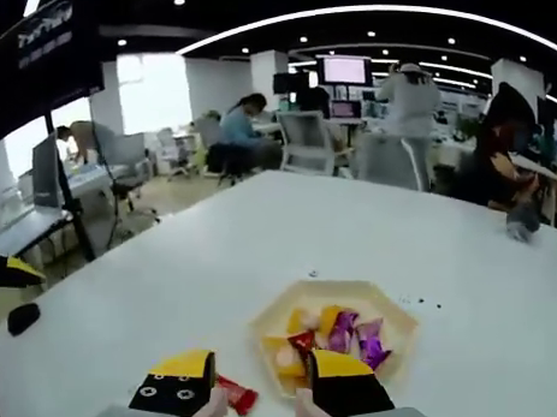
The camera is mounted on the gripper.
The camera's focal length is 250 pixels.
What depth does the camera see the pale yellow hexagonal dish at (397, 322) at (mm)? The pale yellow hexagonal dish at (397, 322) sits about 297 mm away.
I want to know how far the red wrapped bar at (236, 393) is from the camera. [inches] Roughly 8.8 in from the viewpoint.
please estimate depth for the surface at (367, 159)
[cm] The surface at (367, 159) sits about 143.6 cm away.
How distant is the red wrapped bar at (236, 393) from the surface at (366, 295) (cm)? It comes to 23.5 cm.
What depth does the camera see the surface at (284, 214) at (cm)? Around 68.8 cm.
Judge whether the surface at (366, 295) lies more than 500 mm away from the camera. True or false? False.
